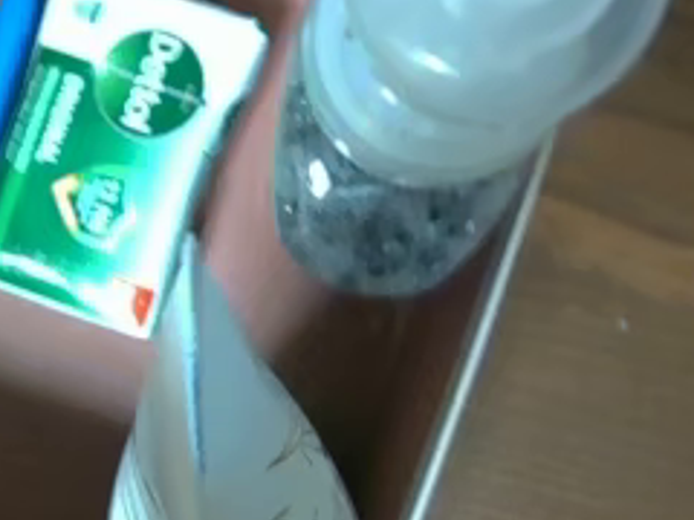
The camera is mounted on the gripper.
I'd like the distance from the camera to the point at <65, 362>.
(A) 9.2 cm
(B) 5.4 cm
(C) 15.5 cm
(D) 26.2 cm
D
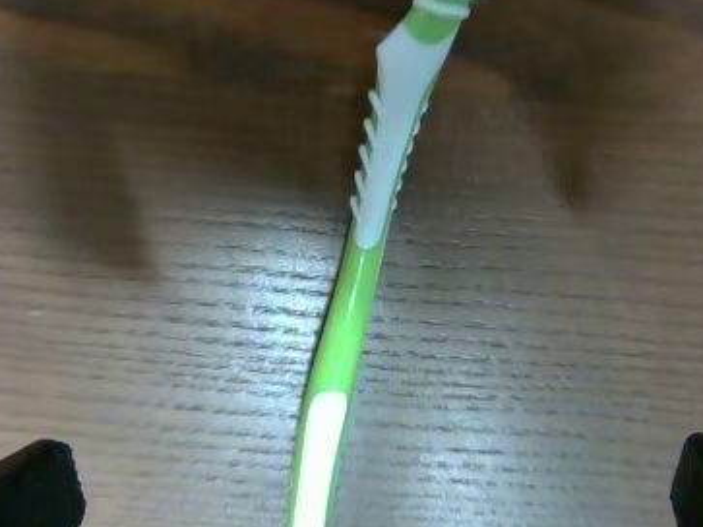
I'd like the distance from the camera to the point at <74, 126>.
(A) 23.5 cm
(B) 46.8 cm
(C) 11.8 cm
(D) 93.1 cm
C
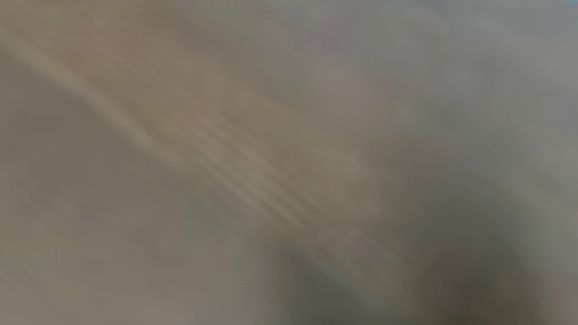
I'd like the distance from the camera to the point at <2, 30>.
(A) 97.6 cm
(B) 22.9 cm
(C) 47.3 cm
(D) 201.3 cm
C
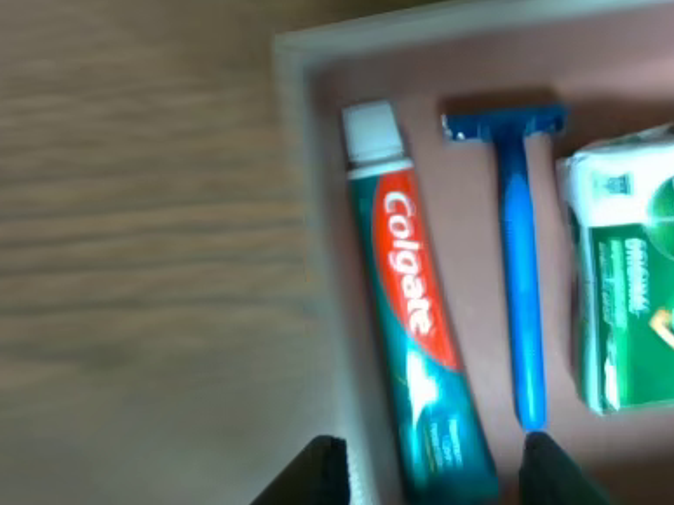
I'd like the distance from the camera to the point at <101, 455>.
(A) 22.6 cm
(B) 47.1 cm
A
